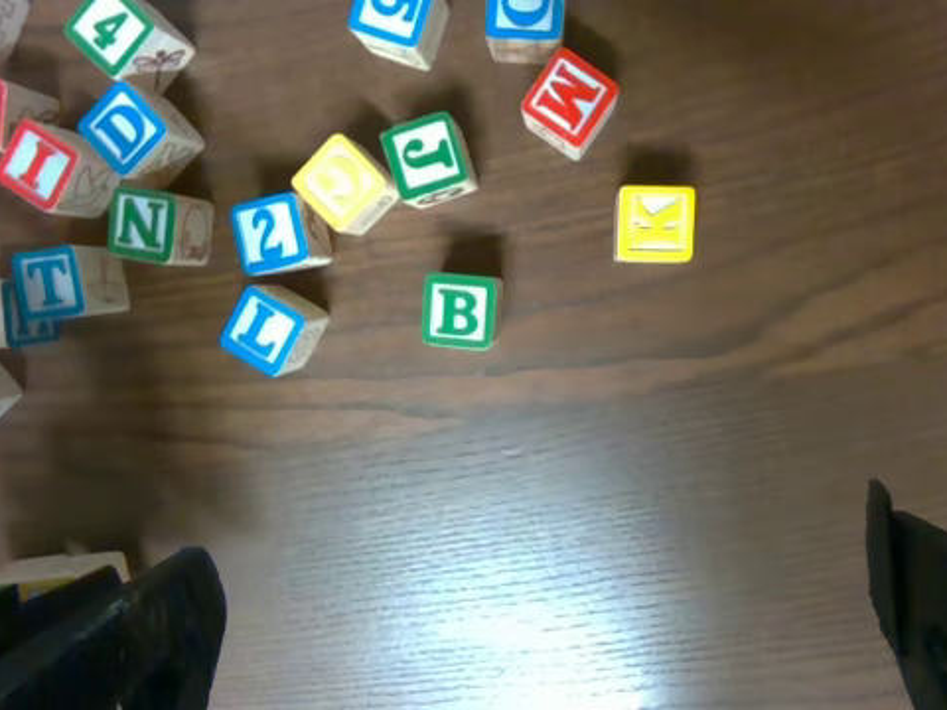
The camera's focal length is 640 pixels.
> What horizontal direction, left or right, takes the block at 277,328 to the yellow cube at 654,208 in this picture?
Right
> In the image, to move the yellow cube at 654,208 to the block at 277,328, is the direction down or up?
Down
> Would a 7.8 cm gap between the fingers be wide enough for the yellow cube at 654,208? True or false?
True
